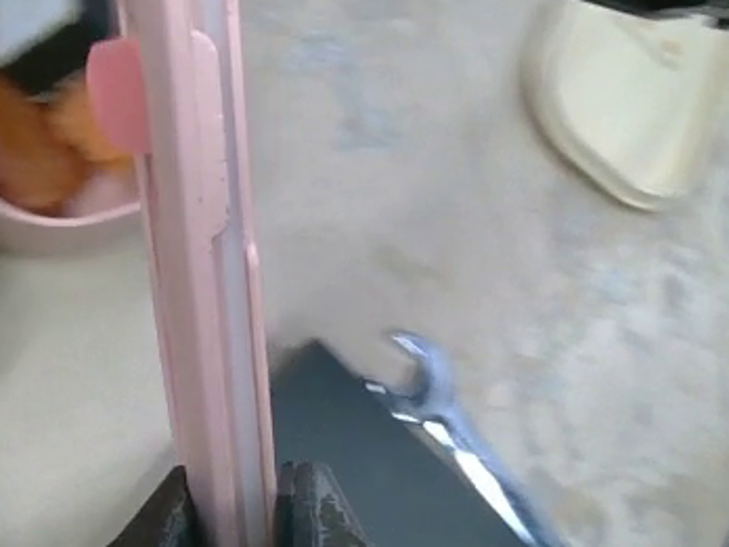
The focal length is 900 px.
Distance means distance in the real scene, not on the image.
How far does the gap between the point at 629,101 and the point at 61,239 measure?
285mm

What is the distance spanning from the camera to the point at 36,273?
11.80 inches

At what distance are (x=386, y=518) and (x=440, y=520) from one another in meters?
0.022

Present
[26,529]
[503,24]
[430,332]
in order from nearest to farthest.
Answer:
[26,529], [430,332], [503,24]

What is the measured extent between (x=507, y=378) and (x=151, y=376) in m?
0.150

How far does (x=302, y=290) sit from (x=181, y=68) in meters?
0.252

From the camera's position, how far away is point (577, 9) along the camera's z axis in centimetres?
44.4

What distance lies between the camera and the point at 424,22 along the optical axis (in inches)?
16.01

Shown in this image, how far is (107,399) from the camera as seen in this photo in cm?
29.9

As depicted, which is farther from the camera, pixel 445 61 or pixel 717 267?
pixel 717 267

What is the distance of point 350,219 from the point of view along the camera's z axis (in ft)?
1.192

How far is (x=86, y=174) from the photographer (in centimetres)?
29.8

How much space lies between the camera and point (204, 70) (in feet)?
0.316

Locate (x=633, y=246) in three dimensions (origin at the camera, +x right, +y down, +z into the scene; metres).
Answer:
(0.125, -0.012, 0.431)

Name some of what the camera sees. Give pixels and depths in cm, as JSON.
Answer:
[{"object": "flat oval pink plastic lid", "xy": [195, 198], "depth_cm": 10.0}]

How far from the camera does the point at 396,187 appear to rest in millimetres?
378

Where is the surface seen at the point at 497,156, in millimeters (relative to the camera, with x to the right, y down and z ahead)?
(58, -51, 407)
